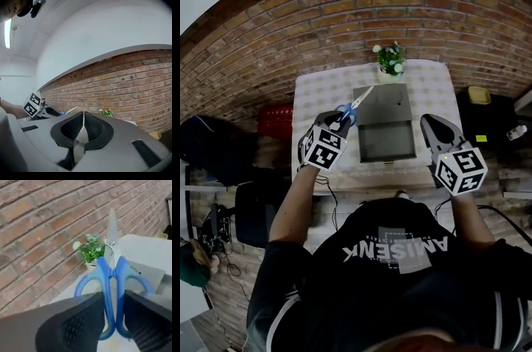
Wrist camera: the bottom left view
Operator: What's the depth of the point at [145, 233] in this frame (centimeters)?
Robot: 83.2 centimeters, roughly.
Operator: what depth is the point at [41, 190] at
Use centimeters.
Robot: The point at [41, 190] sits about 38.1 centimeters away.
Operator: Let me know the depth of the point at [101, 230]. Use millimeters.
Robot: Close to 589 millimeters.
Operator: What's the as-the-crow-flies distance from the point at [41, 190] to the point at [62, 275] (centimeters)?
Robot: 36.4 centimeters
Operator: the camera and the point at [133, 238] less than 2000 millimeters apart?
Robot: Yep.
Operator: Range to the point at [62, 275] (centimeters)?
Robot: It's about 55.5 centimeters away.
